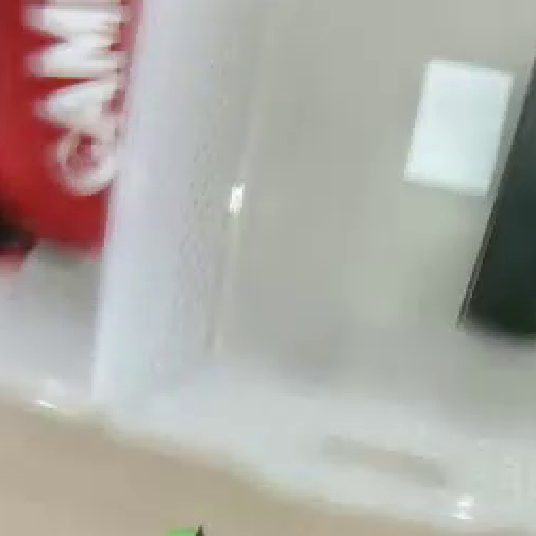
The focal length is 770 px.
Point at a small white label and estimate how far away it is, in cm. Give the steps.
Pixel: (464, 96)
Endpoints: (446, 188), (471, 65)
Apparent size = sqrt((471 - 446)^2 + (188 - 65)^2) = 126 px
Actual size: about 5.3 cm
Depth = focal length * actual size / apparent size = 770 * 5.3 / 126 = 32.4 cm
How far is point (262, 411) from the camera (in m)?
0.306
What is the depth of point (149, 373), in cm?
30.2
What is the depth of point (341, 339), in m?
0.335
